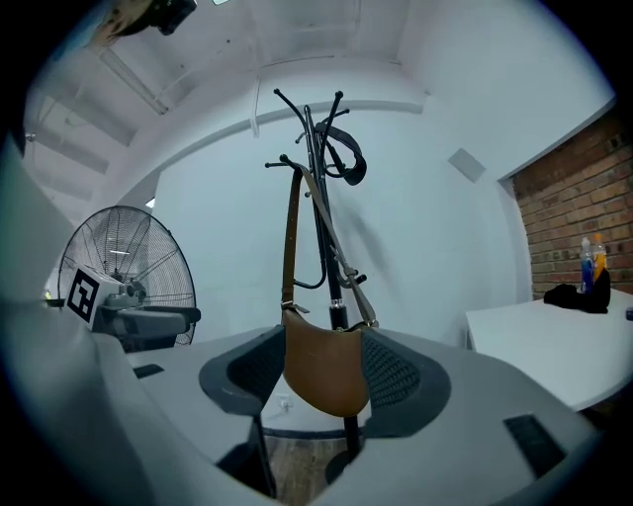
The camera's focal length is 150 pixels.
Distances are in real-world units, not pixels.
Measure how far the spot at 323,269 and the spot at 424,325 are from each other. Answer: 0.638m
Measure how far the spot at 200,179 and the spot at 268,175 are from each other. Answer: 0.535m
Measure how far the spot at 284,171 and the spot at 246,228 are from each other. Answer: 0.373m
At what distance from the camera does the spot at 396,270 appear? Answer: 0.655m
In terms of distance to the camera, which is greater: the spot at 424,325 or the spot at 200,179? Answer: The spot at 200,179
Need the farther of the spot at 323,269 and the spot at 268,175 from the camera. Answer: The spot at 268,175
